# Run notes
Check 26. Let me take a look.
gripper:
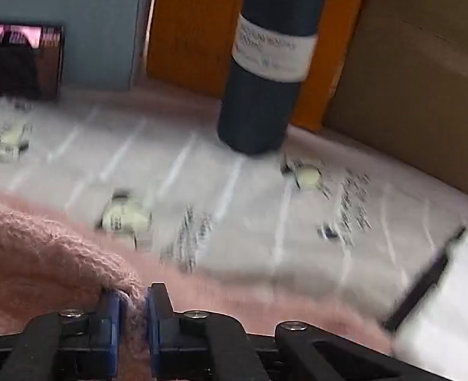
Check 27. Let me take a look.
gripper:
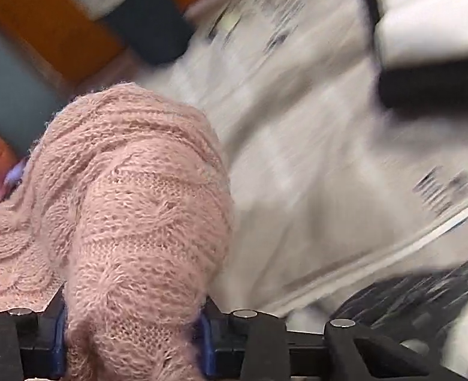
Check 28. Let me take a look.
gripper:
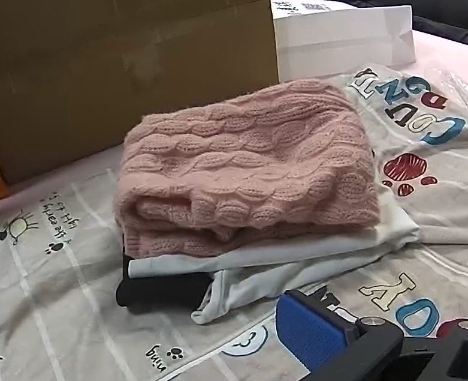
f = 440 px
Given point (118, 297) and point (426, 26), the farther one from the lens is point (426, 26).
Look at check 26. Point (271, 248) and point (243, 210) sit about 0.062 meters from each other.
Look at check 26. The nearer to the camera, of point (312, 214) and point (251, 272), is point (251, 272).
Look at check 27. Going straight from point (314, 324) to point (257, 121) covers 0.128 meters.
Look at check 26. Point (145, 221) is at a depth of 0.278 meters.
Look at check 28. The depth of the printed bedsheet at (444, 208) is 0.375 meters.
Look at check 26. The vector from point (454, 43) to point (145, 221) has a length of 0.322 meters.
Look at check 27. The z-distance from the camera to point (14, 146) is 0.422 meters.
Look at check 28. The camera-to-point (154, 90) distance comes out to 0.560 meters.
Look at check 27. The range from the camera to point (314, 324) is 0.196 meters.
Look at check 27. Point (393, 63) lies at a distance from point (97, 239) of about 0.173 meters.
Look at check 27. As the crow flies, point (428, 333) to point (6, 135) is 0.415 meters.
